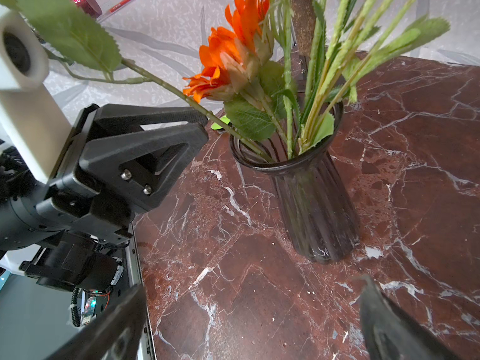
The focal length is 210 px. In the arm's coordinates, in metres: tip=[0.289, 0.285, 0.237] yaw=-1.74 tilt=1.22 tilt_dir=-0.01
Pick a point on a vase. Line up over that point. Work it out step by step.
Vase: at (320, 219)
Spot straight below the gripper: (330, 345)
Offset right in the picture: about 0.027 m, ignoring height (the point only appears left of the landing spot because of the viewpoint)
Offset up in the picture: about 0.089 m
Picture right, in the arm's axes = (cos(yaw), sin(yaw)) = (cos(-1.74), sin(-1.74)) = (-0.168, -0.986)
Picture up, in the arm's axes = (-sin(yaw), cos(yaw)) = (0.986, -0.168)
Move = offset right * picture right + offset up * picture up = 0.027 * (-0.168, -0.986) + 0.089 * (0.986, -0.168) = (0.083, -0.042) m
Goal = tip + move = (0.289, 0.285) + (0.083, -0.042) = (0.372, 0.243) m
Length of the move = sqrt(0.083^2 + (-0.042)^2) = 0.093 m
Lined up before the move (within 0.02 m)? 0.093 >= 0.02, so no
